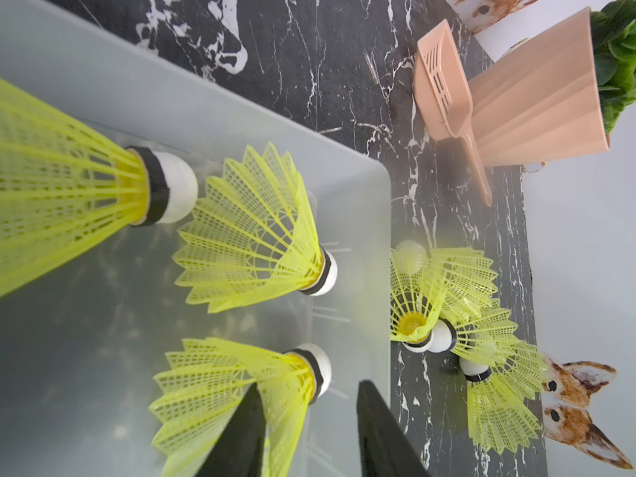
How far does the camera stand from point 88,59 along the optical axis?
7.7 cm

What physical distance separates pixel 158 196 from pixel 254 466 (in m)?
0.08

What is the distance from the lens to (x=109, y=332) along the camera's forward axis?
0.11 m

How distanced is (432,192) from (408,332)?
0.16 metres

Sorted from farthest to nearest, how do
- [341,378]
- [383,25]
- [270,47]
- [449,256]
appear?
[383,25] → [449,256] → [270,47] → [341,378]

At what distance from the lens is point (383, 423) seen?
2.94 inches

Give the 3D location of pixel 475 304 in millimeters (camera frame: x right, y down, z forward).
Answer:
(124, 49, 227)

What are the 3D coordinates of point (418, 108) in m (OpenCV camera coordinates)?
(0.101, -0.123, 0.288)

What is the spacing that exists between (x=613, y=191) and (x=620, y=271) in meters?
0.12

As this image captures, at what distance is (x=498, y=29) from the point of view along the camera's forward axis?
0.46 m

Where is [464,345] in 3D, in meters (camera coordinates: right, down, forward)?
(0.127, 0.087, 0.251)

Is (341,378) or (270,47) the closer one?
(341,378)

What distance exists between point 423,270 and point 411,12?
257 mm

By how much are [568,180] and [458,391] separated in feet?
1.49

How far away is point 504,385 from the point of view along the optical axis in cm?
31.3

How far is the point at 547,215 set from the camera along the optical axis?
1.777 feet

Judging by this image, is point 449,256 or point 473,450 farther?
point 473,450

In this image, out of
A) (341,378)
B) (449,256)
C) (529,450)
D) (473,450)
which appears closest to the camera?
(341,378)

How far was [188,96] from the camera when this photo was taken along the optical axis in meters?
0.09

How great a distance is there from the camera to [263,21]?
0.17 m

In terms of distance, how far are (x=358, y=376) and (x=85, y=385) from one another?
0.11 m

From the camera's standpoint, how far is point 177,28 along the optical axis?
0.444 feet

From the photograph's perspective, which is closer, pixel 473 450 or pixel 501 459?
pixel 473 450
